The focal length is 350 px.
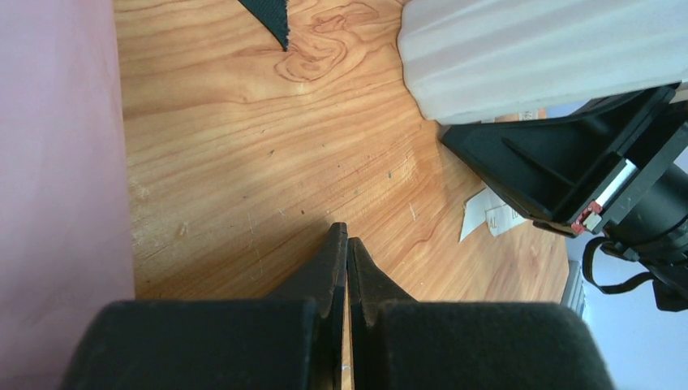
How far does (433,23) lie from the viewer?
0.588ft

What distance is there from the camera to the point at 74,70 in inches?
3.40

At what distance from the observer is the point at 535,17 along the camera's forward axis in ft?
0.50

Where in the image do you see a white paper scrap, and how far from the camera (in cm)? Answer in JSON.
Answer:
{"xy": [491, 219], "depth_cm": 28.8}

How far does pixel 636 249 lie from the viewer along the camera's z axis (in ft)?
0.72

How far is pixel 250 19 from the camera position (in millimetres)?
124

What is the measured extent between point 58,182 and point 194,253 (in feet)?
0.13

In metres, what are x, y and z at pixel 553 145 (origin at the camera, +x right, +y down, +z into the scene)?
(0.125, -0.032, 0.213)

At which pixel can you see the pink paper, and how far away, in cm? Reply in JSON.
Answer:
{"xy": [57, 162], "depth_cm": 8.5}

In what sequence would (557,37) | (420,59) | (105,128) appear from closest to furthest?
(105,128) < (557,37) < (420,59)

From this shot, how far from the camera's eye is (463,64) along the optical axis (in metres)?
0.18

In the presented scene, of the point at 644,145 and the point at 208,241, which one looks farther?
the point at 644,145

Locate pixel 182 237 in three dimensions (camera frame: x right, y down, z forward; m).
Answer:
(-0.050, 0.012, 0.103)

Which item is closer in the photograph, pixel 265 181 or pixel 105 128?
pixel 105 128

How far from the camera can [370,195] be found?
17.1cm

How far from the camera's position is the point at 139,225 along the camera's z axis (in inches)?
3.75

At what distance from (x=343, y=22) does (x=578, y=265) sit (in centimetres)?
62.0

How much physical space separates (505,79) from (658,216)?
12.8 centimetres

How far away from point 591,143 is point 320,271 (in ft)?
0.65
